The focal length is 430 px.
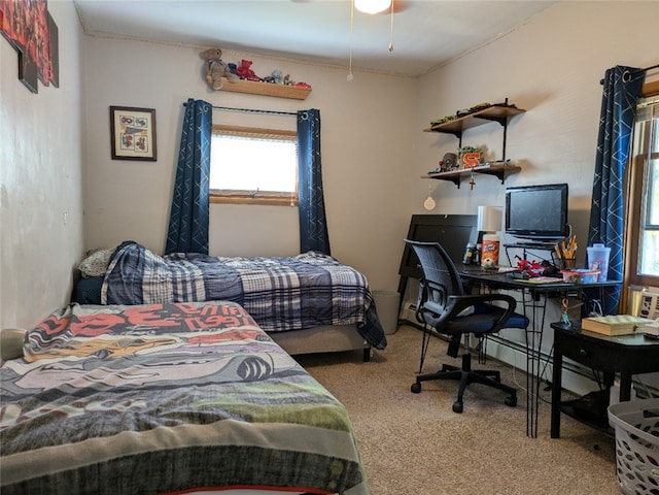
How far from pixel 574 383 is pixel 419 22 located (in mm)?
2754

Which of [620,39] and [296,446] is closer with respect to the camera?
[296,446]

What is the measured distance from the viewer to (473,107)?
3.51m

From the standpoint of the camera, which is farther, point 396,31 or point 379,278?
point 379,278

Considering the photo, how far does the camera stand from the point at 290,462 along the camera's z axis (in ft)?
3.60

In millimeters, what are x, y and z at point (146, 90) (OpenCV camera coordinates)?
(-1603, -1377, 3809)

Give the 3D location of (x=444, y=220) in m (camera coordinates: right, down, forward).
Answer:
(1.08, -0.26, 4.10)

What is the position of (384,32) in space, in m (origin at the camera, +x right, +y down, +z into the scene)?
(0.44, -1.72, 3.49)

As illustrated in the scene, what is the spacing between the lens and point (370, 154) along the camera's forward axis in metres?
4.53

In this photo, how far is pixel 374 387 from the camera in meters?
2.82

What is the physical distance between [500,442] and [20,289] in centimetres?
223

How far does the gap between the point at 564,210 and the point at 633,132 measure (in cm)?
54

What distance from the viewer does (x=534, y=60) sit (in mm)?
3148

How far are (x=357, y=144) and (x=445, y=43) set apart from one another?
1.25 m

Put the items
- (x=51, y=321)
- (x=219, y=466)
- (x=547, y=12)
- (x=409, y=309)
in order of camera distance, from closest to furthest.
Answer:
(x=219, y=466)
(x=51, y=321)
(x=547, y=12)
(x=409, y=309)

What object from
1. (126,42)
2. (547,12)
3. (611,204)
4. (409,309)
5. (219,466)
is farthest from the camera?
(409,309)

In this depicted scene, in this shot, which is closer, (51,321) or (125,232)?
(51,321)

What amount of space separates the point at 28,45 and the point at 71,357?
4.11 feet

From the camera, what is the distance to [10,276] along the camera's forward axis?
5.07 ft

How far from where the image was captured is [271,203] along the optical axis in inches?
166

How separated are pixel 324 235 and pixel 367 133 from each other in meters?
1.18

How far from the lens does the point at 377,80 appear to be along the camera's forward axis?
177 inches

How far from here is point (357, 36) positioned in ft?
11.8
